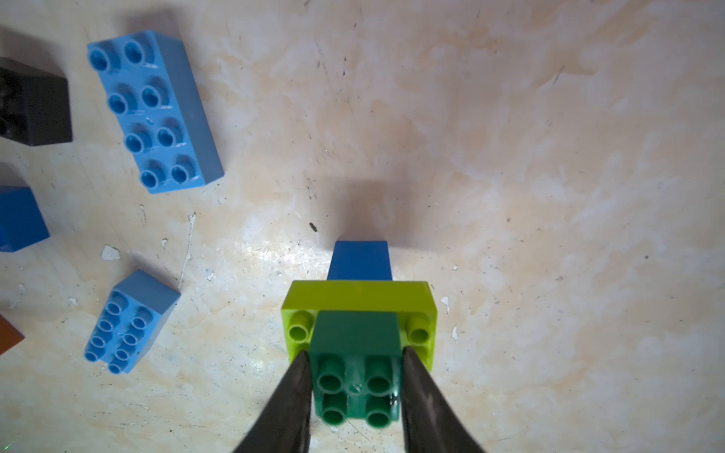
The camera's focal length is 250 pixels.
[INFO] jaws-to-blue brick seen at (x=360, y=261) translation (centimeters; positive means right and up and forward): (0, 1, 5)
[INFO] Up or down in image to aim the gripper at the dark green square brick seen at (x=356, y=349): up
